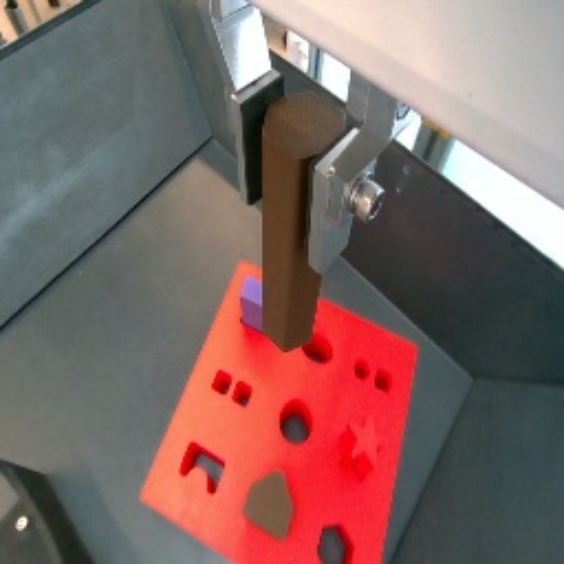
Q: distance between pixel (146, 53) and pixel (428, 291), in millimetres?
495 millimetres
How far from pixel (476, 543) is pixel (529, 452), in millimetres?
89 millimetres
Check if pixel (230, 366) is closer to camera than pixel (14, 243). (Y/N)
Y
Which one is less deep in the scene, pixel (146, 53) or pixel (529, 452)?
Pixel (529, 452)
How far from pixel (476, 386) is pixel (230, 366), in millimetres?
306 millimetres
How do pixel (476, 386) and pixel (476, 543) compare, which is closer to the camera?
Pixel (476, 543)
